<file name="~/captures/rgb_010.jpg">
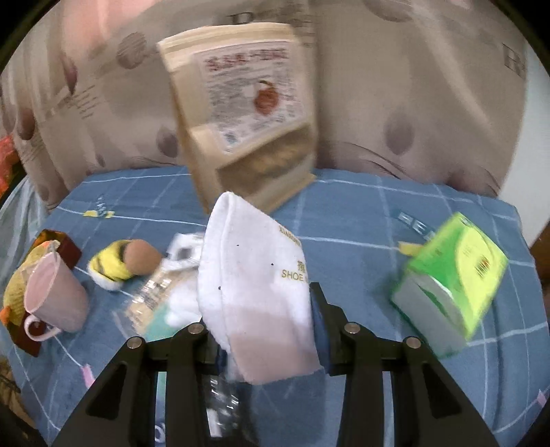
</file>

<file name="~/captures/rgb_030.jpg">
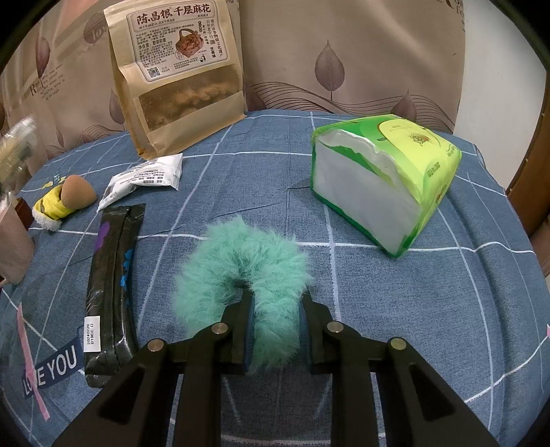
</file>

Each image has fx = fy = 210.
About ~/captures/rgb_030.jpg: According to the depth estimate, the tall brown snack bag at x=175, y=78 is 165 millimeters from the camera.
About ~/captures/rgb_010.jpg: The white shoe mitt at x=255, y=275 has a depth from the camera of 91 millimeters.
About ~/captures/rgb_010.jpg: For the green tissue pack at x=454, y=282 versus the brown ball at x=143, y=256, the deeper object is the brown ball.
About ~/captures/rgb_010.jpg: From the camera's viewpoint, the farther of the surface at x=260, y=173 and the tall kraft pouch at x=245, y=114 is the surface at x=260, y=173.
